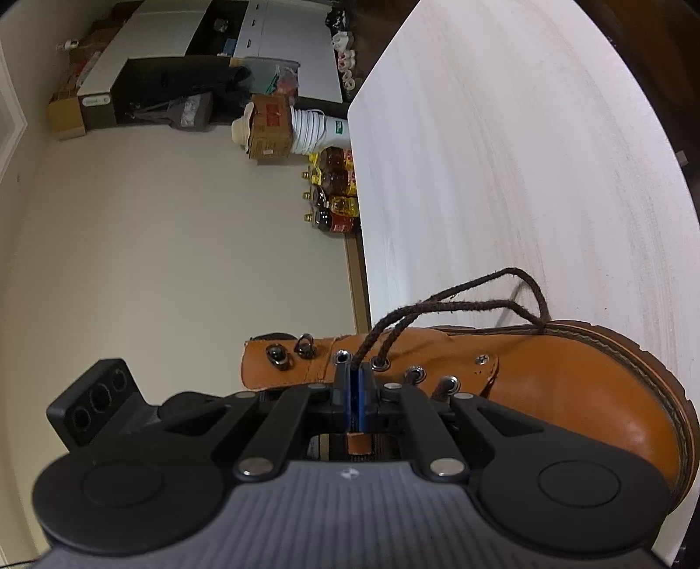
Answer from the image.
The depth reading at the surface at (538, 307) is 0.5 ft.
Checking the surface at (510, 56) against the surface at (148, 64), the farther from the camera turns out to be the surface at (148, 64).
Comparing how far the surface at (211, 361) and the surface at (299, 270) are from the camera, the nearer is the surface at (211, 361).
